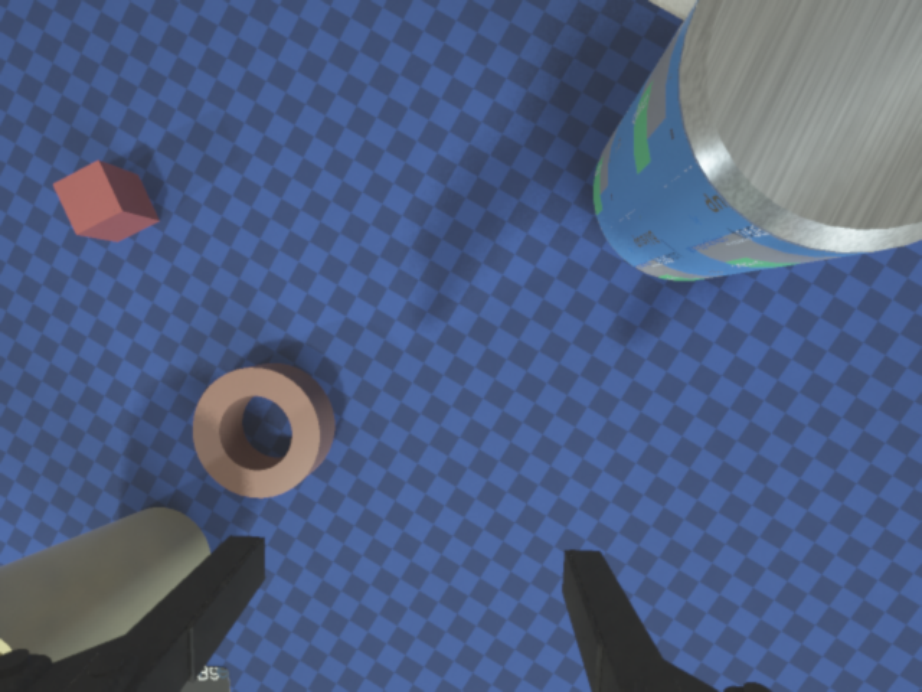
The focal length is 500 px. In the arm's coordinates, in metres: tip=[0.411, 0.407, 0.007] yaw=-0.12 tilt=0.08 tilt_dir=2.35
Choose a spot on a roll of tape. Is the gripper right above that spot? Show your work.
Roll of tape: pixel (232, 443)
Spot straight below the gripper: (452, 451)
Offset right in the picture ≈ -0.096 m
Offset up in the picture ≈ 0.002 m
Picture right, in the arm's axes = (cos(yaw), sin(yaw)) = (cos(-0.12), sin(-0.12)) = (0.993, -0.120)
Picture up, in the arm's axes = (-sin(yaw), cos(yaw)) = (0.120, 0.993)
Move = offset right × picture right + offset up × picture up = -0.096 × (0.993, -0.120) + 0.002 × (0.120, 0.993) = (-0.095, 0.014) m
New position = tip + move = (0.411, 0.407) + (-0.095, 0.014) = (0.316, 0.421) m
Distance to move = √((-0.095)² + 0.014²) = 0.096 m
Lined up (within 0.02 m)? 0.096 ≥ 0.02, so no
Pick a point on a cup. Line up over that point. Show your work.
Cup: pixel (95, 583)
Spot straight below the gripper: (452, 451)
Offset right in the picture ≈ -0.118 m
Offset up in the picture ≈ -0.035 m
Picture right, in the arm's axes = (cos(yaw), sin(yaw)) = (cos(-0.12), sin(-0.12)) = (0.993, -0.120)
Picture up, in the arm's axes = (-sin(yaw), cos(yaw)) = (0.120, 0.993)
Move = offset right × picture right + offset up × picture up = -0.118 × (0.993, -0.120) + (-0.035) × (0.120, 0.993) = (-0.121, -0.021) m
New position = tip + move = (0.411, 0.407) + (-0.121, -0.021) = (0.290, 0.386) m
Distance to move = √((-0.121)² + (-0.021)²) = 0.123 m
Lined up before the move (within 0.02 m)? 0.123 ≥ 0.02, so no
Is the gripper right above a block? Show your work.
Block: pixel (105, 202)
Spot straight below the gripper: (452, 451)
Offset right in the picture ≈ -0.144 m
Offset up in the picture ≈ 0.102 m
Picture right, in the arm's axes = (cos(yaw), sin(yaw)) = (cos(-0.12), sin(-0.12)) = (0.993, -0.120)
Picture up, in the arm's axes = (-sin(yaw), cos(yaw)) = (0.120, 0.993)
Move = offset right × picture right + offset up × picture up = -0.144 × (0.993, -0.120) + 0.102 × (0.120, 0.993) = (-0.131, 0.119) m
New position = tip + move = (0.411, 0.407) + (-0.131, 0.119) = (0.280, 0.526) m
Distance to move = √((-0.131)² + 0.119²) = 0.177 m
Lined up (within 0.02 m)? 0.177 ≥ 0.02, so no
